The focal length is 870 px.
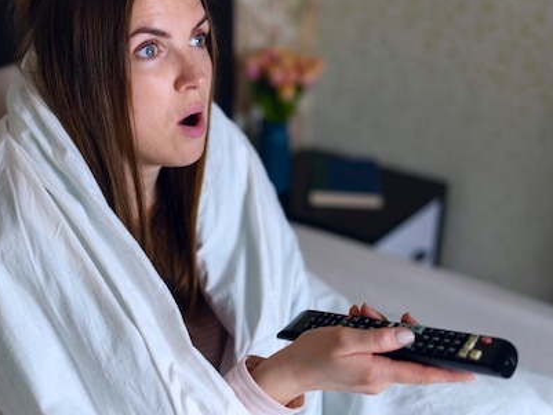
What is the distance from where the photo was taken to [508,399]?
109 centimetres

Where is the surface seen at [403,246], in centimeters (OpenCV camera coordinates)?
(30, 9, 208)

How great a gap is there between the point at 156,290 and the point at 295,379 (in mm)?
176

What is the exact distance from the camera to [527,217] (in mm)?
2135

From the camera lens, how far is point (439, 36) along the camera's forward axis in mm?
2128

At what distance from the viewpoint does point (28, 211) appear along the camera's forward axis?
0.88 m

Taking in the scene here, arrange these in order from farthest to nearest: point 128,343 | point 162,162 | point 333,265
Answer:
point 333,265, point 162,162, point 128,343

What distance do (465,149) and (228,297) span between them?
1167 millimetres

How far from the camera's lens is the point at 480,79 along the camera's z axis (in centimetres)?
210

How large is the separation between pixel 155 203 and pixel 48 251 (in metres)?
0.31

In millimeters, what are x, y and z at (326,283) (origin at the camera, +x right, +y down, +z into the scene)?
(86, 132, 1517)

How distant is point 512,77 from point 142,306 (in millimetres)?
1394

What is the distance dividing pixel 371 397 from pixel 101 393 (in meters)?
0.39

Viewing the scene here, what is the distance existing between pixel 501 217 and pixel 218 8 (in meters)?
0.88

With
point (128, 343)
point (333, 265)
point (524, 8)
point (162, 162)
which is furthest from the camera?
point (524, 8)

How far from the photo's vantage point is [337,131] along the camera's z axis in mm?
2402

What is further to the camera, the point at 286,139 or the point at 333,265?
the point at 286,139

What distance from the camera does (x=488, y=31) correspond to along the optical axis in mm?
2052

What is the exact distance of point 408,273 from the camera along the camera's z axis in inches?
64.1

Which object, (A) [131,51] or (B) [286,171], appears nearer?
(A) [131,51]

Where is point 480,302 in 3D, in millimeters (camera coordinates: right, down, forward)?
(353, 165, 1527)

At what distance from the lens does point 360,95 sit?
2320 millimetres

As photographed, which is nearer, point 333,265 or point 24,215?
point 24,215
